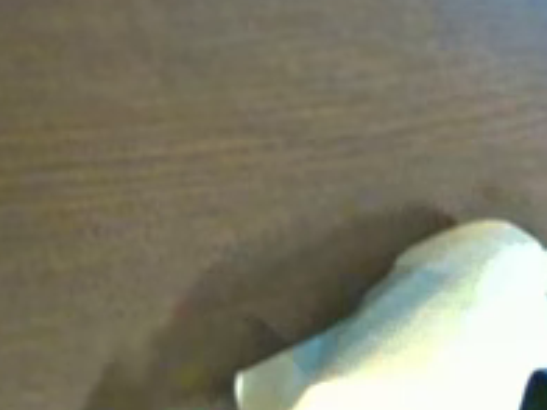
### please estimate depth for the spot at <464, 182>
(Unit: inches) No need to be exact. Just the number.
18

### please estimate depth for the spot at <113, 68>
(Unit: inches) No need to be exact. Just the number.
16

### please estimate depth for the spot at <456, 322>
(Unit: inches) No need to be exact. Just the number.
15

### please estimate depth for the spot at <375, 375>
(Unit: inches) No need to be exact. Just the number.
14

### please estimate depth for the spot at <85, 260>
(Unit: inches) No need to be exact. Just the number.
15

### please estimate depth for the spot at <291, 238>
(Unit: inches) No need to be exact. Just the number.
17

